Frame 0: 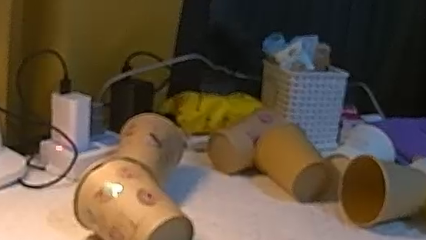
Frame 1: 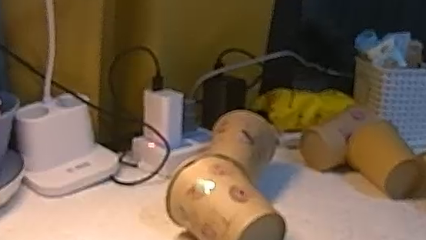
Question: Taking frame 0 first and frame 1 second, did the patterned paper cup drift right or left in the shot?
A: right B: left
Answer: A

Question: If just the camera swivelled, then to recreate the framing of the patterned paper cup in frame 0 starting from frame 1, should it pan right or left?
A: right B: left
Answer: A

